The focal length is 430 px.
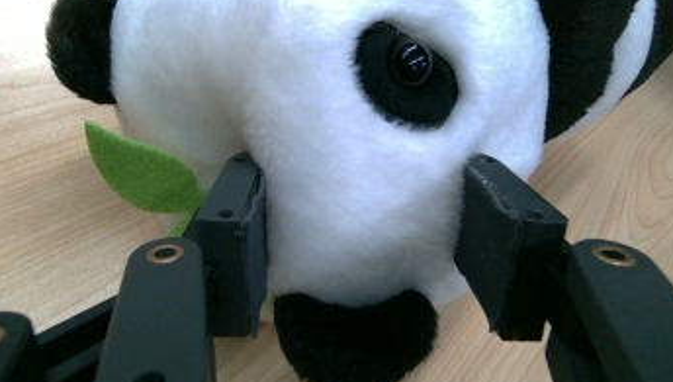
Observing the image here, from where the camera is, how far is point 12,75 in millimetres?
163

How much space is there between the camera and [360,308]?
94mm

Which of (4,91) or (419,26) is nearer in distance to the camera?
(419,26)

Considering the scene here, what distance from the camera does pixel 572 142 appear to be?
0.24m

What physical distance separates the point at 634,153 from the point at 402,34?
0.24m

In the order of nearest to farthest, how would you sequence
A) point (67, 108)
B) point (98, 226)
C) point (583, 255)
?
point (583, 255), point (98, 226), point (67, 108)

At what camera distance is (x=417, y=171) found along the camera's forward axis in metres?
0.09

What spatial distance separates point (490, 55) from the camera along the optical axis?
3.25 inches

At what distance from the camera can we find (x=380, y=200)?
3.32 inches

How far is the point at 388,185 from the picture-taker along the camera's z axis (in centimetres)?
8.4

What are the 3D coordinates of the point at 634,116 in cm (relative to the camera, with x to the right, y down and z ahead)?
(19.1, -4.8, 27.7)

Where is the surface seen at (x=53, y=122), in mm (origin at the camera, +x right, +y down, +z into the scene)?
(-109, -26, 158)

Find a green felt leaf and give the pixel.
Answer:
[141,175]

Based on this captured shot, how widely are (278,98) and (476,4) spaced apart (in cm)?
4.2

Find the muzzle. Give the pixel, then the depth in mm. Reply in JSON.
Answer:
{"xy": [362, 206], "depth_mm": 84}

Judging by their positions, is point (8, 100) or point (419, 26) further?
point (8, 100)

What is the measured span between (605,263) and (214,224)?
0.06 metres

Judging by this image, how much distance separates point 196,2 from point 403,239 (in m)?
0.07

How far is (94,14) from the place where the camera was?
4.10 inches
